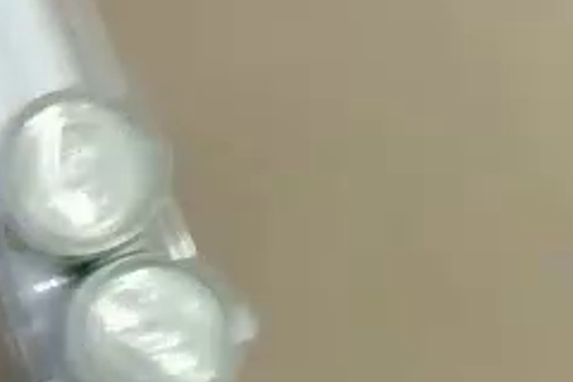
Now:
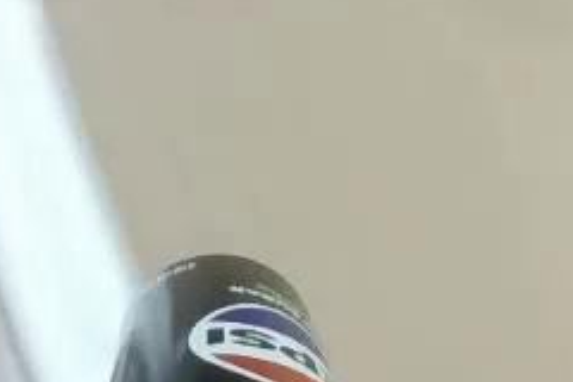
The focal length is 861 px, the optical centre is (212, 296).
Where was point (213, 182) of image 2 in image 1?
[203, 33]
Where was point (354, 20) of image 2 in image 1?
out of view
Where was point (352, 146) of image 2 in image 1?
[353, 12]
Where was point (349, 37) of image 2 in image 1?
out of view
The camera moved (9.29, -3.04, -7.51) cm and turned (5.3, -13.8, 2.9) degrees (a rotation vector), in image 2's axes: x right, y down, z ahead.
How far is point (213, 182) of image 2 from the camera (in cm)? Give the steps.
In image 1: (203, 33)
Lens distortion: too large to triangulate
Estimated depth ≈ 50.4 cm
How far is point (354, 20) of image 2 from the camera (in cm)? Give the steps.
In image 1: out of view, so can't triangulate
Estimated depth ≈ 51.7 cm
